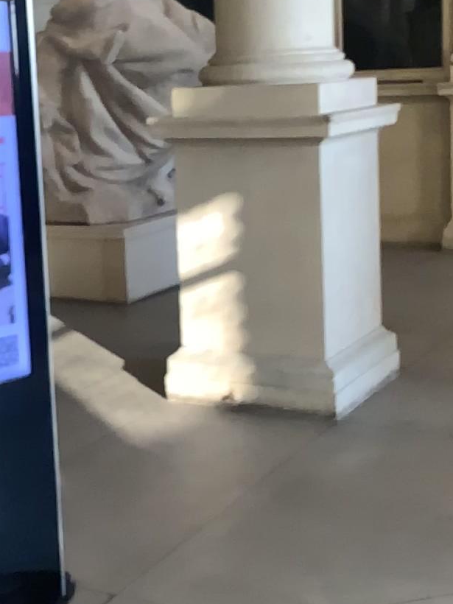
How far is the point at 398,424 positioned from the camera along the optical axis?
16.5ft

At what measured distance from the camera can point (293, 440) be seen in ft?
16.2

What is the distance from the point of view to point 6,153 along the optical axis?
333cm

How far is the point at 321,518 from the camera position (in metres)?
4.08

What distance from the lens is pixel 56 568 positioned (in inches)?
138

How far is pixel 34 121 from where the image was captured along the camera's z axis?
4.13 metres

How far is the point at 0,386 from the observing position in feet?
11.2
